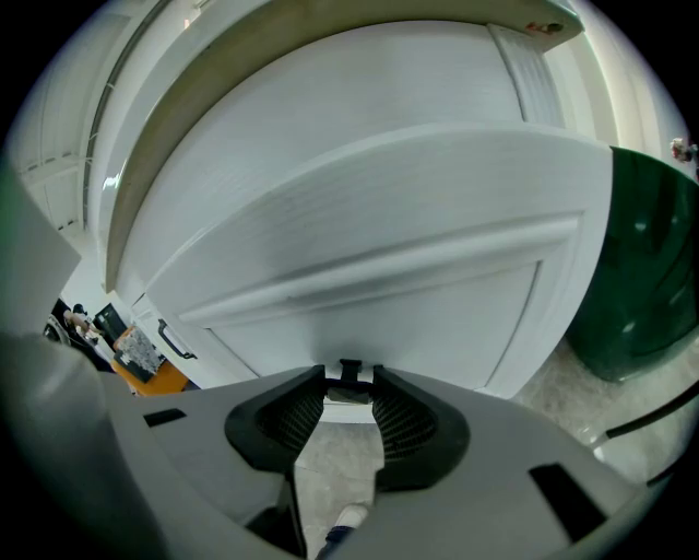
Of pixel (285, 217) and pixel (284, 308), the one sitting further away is pixel (284, 308).
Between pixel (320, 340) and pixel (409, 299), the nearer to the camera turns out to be pixel (409, 299).
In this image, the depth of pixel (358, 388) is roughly 8 centimetres.
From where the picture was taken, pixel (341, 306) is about 7 centimetres away.
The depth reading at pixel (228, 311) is 8 centimetres.
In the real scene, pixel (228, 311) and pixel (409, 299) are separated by 10 centimetres, point to point.
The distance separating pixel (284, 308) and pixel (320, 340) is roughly 3 centimetres.
